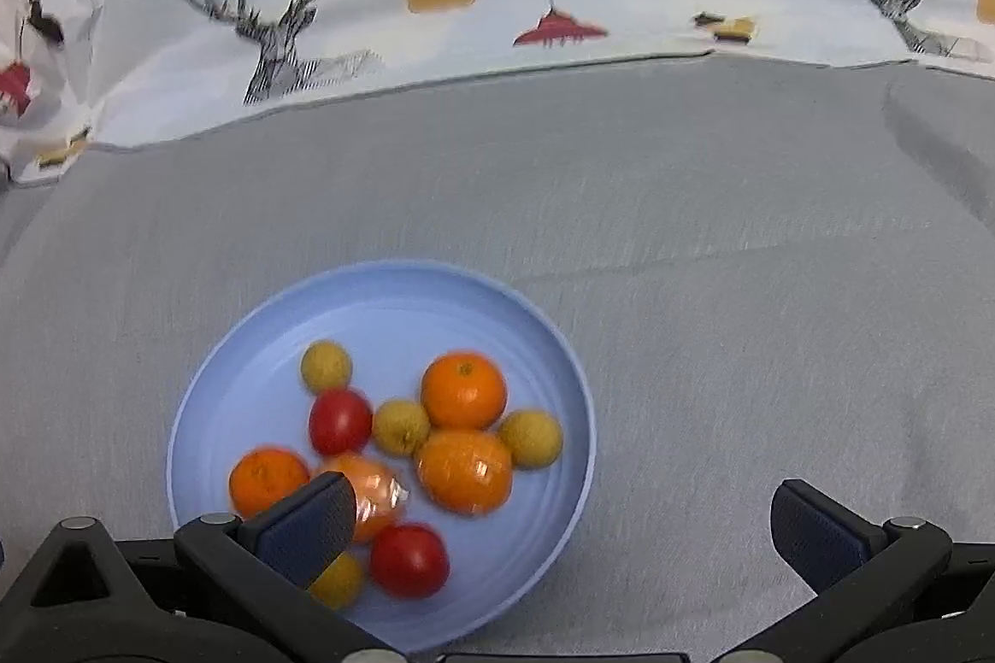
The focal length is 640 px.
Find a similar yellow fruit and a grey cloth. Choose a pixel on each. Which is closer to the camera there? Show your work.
Similar yellow fruit: at (534, 438), depth ≈ 26.4 cm
Grey cloth: at (966, 303), depth ≈ 33.0 cm
Comparison: 26.4 < 33.0
Answer: similar yellow fruit
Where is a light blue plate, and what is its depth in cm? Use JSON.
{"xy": [397, 315], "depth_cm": 32.1}
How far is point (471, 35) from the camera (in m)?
0.505
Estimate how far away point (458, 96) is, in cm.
45.1
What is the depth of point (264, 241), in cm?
37.0
